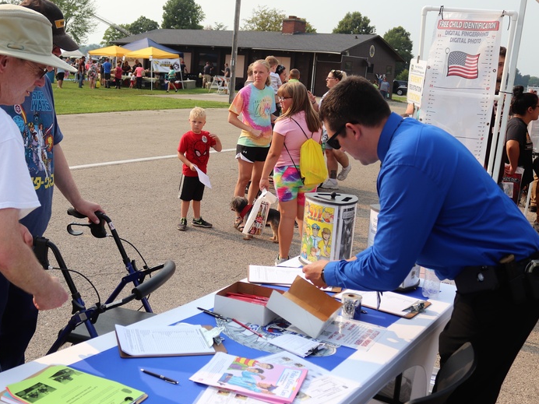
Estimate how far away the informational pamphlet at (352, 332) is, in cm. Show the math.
Edge pixels: (318, 338), (386, 328)
Physical span ≈ 29.7 cm
Span in pixels = √((386 − 318)² + (338 − 328)²) = 69 px
Focal length ≈ 570 px
Depth = focal length × physical span ÷ span in pixels = 570 × 29.7 ÷ 69 = 245.3 cm
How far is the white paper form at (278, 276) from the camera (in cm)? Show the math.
Edge pixels: (247, 270), (301, 275)
Physical span ≈ 29.6 cm
Span in pixels = √((301 − 247)² + (275 − 270)²) = 54 px
Depth = focal length × physical span ÷ span in pixels = 570 × 29.6 ÷ 54 = 312.4 cm
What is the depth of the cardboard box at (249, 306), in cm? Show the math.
Edge pixels: (214, 302), (276, 316)
Physical span ≈ 28.2 cm
Span in pixels = √((276 − 214)² + (316 − 302)²) = 64 px
Depth = focal length × physical span ÷ span in pixels = 570 × 28.2 ÷ 64 = 251.2 cm
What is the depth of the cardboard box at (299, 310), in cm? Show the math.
Edge pixels: (273, 290), (326, 326)
Physical span ≈ 27.0 cm
Span in pixels = √((326 − 273)² + (326 − 290)²) = 64 px
Depth = focal length × physical span ÷ span in pixels = 570 × 27.0 ÷ 64 = 240.5 cm
